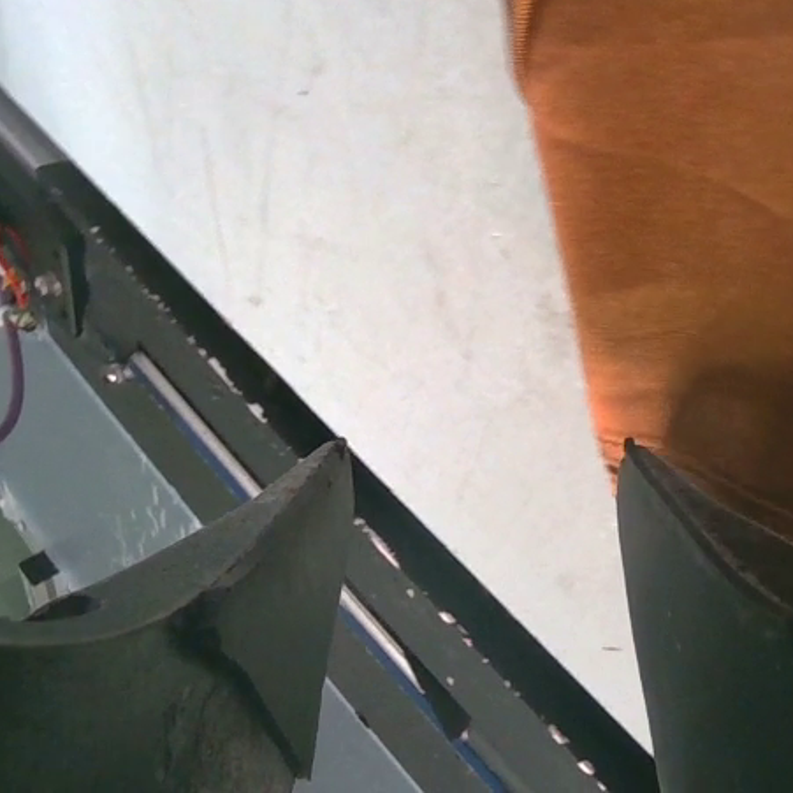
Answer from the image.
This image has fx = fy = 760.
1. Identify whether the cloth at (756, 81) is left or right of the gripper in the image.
right
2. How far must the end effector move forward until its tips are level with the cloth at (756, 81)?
approximately 1.1 inches
